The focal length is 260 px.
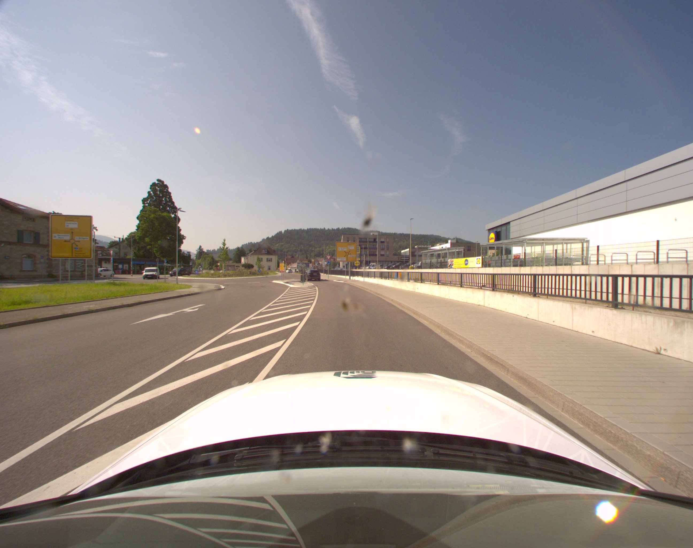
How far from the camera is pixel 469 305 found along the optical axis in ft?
34.5

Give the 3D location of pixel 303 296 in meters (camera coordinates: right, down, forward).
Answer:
(-3.03, 1.54, 16.51)

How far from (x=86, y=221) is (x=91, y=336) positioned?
2289 centimetres

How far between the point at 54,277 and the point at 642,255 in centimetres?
6525

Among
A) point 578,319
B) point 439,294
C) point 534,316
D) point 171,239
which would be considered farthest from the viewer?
point 171,239

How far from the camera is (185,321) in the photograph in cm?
839

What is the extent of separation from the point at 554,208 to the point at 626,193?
7151 mm

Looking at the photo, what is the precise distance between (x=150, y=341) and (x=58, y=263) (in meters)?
50.2

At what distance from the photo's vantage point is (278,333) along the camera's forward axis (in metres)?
6.56

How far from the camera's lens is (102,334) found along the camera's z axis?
22.2 ft

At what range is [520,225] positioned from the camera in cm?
3095

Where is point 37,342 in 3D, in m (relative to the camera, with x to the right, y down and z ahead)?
(-7.22, 1.59, 5.97)

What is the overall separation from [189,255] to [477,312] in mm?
82442

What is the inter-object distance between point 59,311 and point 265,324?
29.3 ft

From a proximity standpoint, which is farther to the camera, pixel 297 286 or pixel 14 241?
pixel 14 241

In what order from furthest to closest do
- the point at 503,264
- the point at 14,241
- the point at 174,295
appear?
the point at 14,241 > the point at 503,264 > the point at 174,295

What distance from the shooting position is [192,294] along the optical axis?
19271 mm

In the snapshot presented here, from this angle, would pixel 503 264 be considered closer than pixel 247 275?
Yes

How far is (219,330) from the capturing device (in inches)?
275

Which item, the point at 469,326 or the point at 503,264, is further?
the point at 503,264

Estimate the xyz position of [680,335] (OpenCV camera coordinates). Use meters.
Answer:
(5.28, 1.00, 4.16)

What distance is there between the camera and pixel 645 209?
56.5ft

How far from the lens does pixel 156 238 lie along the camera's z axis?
2578 inches
